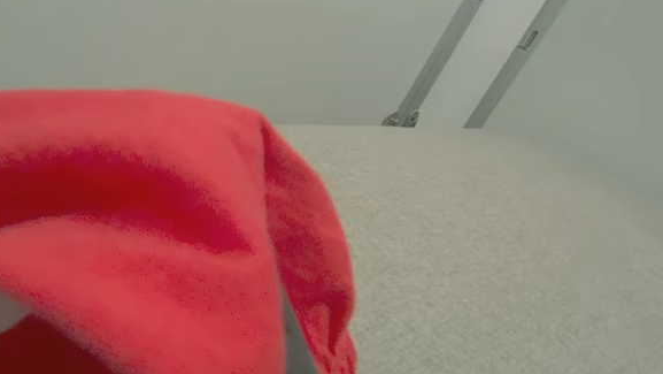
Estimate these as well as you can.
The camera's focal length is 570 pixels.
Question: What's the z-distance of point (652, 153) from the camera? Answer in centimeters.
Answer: 89.1 centimeters, roughly.

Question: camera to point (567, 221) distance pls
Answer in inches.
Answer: Estimated at 20.2 inches.

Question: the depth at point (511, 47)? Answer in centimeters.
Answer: Roughly 128.6 centimeters from the viewpoint.

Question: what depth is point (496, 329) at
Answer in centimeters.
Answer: Roughly 31.9 centimeters.

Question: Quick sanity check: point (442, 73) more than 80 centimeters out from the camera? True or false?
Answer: true

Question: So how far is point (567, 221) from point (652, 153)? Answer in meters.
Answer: 0.465 meters or so.

